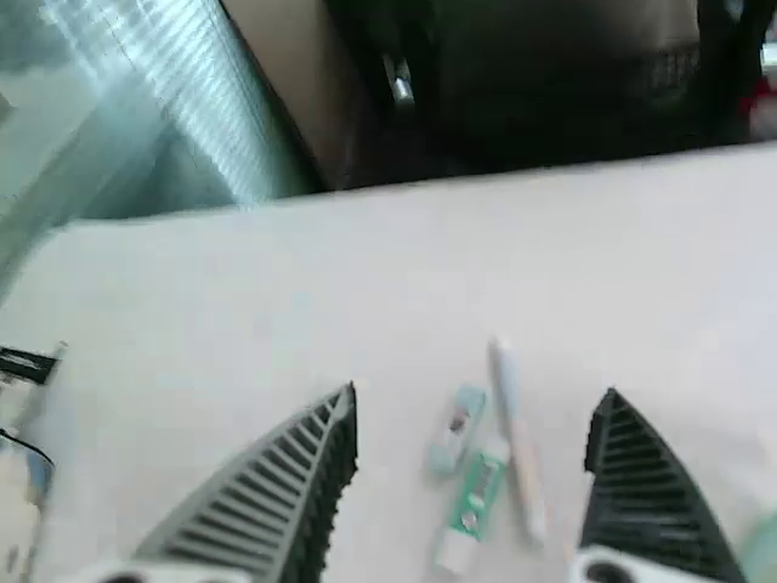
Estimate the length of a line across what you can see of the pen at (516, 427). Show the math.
Physical size ~ 13.8 cm
Edges: (500, 339), (538, 545)
Apparent size = sqrt((538 - 500)**2 + (545 - 339)**2) = 209 px
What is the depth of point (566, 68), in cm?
70.8
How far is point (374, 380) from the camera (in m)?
0.401
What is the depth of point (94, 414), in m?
0.438
